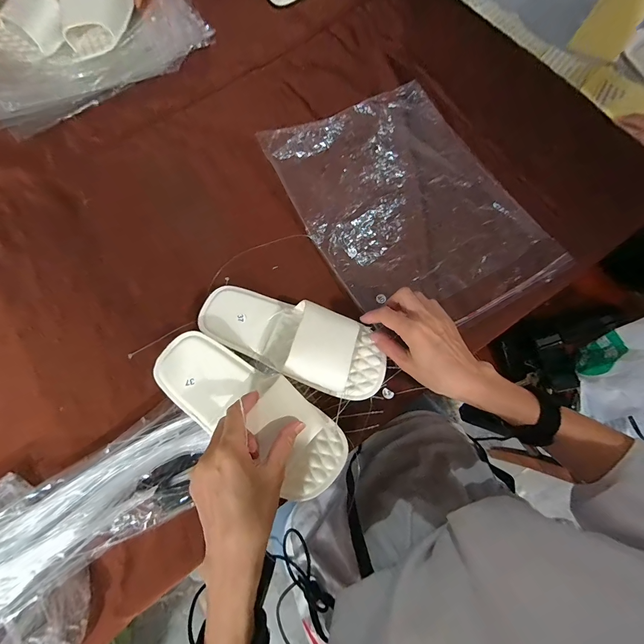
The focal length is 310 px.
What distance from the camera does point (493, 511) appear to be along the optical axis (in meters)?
0.32

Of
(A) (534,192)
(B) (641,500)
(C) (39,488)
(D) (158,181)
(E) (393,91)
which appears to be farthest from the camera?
(A) (534,192)

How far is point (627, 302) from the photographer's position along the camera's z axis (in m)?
0.81

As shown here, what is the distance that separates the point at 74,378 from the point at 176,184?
30.6cm

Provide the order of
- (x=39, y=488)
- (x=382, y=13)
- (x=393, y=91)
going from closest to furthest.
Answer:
(x=39, y=488) < (x=393, y=91) < (x=382, y=13)

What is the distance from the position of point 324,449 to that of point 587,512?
28.2 centimetres

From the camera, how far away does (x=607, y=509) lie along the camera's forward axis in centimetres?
29.5

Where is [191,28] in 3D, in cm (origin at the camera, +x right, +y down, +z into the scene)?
(-22.7, -50.8, 53.4)

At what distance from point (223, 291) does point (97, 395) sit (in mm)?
204

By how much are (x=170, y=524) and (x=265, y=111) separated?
2.003 ft

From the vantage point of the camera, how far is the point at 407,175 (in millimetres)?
463

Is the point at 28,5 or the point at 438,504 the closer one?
the point at 438,504

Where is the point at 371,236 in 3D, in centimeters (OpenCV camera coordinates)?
(7.0, -12.0, 43.6)

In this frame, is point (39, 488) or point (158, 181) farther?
point (158, 181)

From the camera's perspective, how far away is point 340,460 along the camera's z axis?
337 mm

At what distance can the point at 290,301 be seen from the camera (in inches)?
16.12

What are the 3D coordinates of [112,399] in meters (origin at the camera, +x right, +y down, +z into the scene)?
(-0.261, 0.097, 0.385)

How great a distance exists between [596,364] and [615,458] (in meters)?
0.47

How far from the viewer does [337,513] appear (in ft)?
1.56

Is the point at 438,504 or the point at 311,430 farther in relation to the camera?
the point at 438,504

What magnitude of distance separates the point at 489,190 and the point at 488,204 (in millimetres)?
21

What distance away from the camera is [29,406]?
0.38 metres

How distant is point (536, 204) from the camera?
69.8 centimetres
